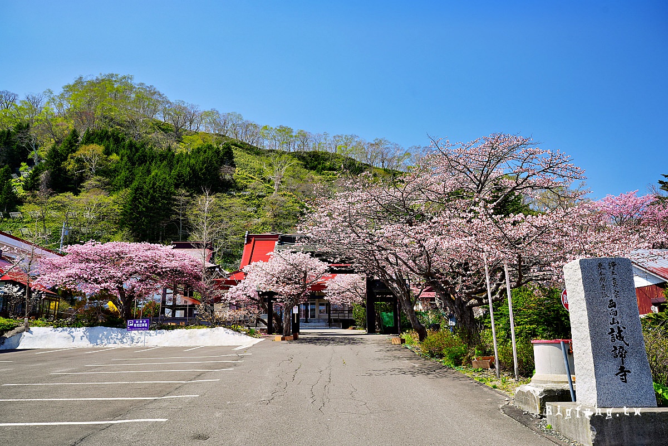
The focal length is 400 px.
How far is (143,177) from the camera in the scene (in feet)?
161

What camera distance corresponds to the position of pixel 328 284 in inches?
1209

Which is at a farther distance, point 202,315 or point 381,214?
point 202,315

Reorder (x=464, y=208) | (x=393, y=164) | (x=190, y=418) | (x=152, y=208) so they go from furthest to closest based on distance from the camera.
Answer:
1. (x=393, y=164)
2. (x=152, y=208)
3. (x=464, y=208)
4. (x=190, y=418)

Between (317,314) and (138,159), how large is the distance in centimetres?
3628

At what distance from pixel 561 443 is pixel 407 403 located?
268 centimetres

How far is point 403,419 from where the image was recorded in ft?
20.2

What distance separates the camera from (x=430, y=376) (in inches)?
395

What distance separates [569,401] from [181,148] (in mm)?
69665

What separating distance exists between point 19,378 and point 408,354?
11.7 m

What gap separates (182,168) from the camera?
52.7 m

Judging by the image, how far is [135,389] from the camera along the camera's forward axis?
8.55 m

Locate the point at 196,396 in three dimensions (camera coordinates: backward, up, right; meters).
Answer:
(-7.72, -3.33, -2.63)

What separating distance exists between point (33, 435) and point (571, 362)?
8447 millimetres

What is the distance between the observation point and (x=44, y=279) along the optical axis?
71.1ft

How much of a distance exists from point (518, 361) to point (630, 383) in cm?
467

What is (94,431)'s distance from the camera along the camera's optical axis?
17.9ft

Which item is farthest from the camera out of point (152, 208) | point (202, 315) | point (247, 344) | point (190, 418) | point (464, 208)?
point (152, 208)

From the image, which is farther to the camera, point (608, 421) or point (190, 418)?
point (190, 418)

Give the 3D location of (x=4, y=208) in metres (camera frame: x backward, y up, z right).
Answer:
(-48.12, 1.76, -39.39)

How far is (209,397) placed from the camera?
768cm

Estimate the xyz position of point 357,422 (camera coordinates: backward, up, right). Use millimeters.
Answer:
(-6023, -2980, 354)

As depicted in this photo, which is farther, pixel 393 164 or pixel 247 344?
pixel 393 164
